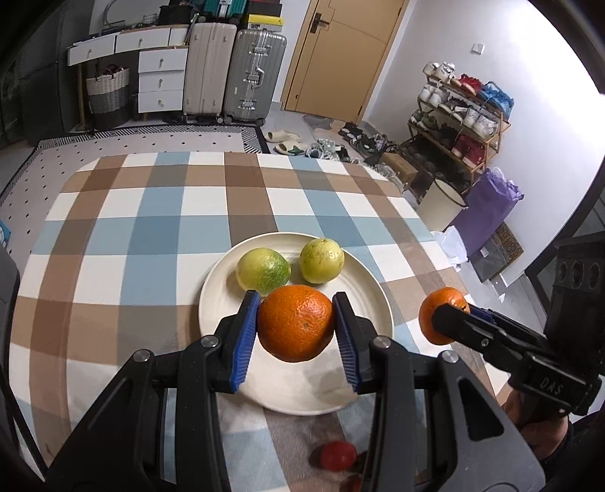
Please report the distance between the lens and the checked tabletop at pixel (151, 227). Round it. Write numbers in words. Twenty-nine centimetres.
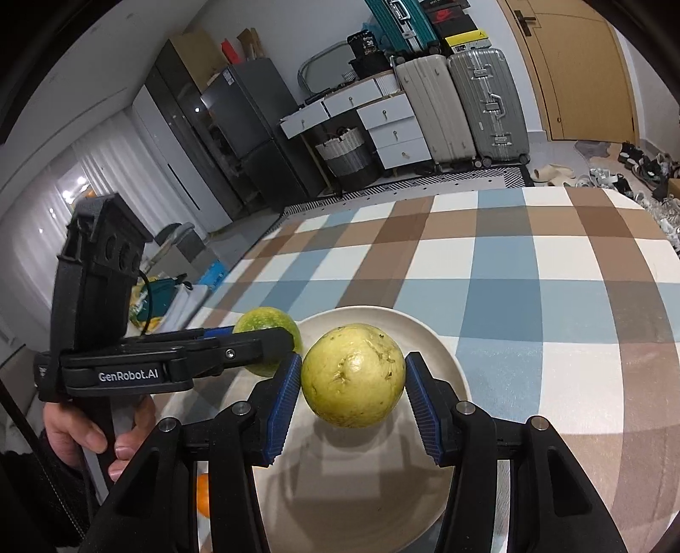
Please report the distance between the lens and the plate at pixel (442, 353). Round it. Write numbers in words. Sixteen centimetres.
